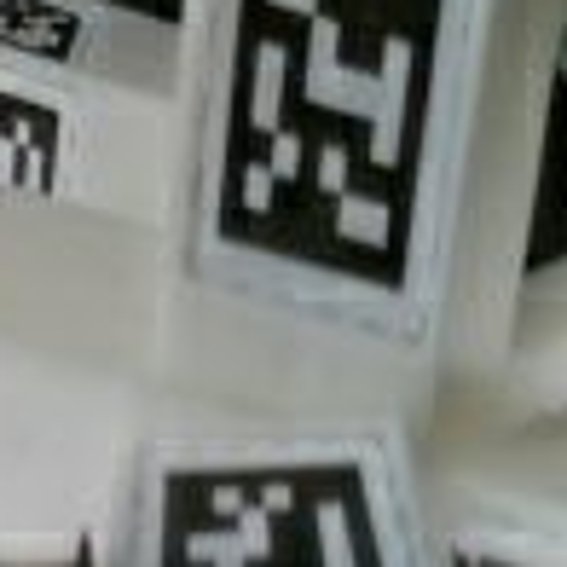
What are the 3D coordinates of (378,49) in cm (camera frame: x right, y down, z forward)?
(1.0, -1.4, 9.6)

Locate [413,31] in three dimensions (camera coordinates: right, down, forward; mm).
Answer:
(14, -15, 96)

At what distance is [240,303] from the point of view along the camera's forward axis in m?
0.101

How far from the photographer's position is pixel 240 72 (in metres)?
0.096

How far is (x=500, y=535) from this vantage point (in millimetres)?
99

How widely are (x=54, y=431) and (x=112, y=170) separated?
7.0cm

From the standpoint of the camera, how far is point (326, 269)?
10.0 cm

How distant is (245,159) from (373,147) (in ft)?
0.045

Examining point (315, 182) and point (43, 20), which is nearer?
point (315, 182)

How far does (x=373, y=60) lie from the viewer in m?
0.096

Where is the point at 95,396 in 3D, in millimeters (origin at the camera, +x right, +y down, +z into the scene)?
(-22, 7, 105)

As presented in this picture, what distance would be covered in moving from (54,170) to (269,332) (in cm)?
8.3

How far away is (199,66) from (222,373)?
0.78 inches

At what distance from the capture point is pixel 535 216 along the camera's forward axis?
0.206 metres

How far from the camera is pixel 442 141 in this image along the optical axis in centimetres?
9.8

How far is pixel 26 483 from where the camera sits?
0.349 ft

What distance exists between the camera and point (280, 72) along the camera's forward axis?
0.096 m

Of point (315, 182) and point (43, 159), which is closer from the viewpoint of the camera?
point (315, 182)
